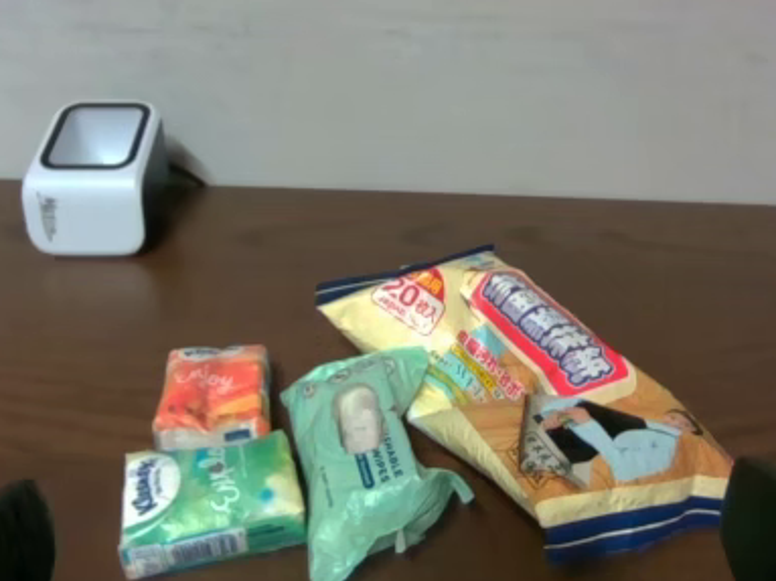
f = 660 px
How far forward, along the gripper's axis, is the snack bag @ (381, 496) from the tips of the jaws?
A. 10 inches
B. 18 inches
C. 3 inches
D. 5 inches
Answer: D
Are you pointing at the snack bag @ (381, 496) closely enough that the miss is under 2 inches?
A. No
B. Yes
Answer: A
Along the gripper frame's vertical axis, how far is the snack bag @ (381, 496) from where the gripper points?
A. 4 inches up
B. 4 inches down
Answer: B
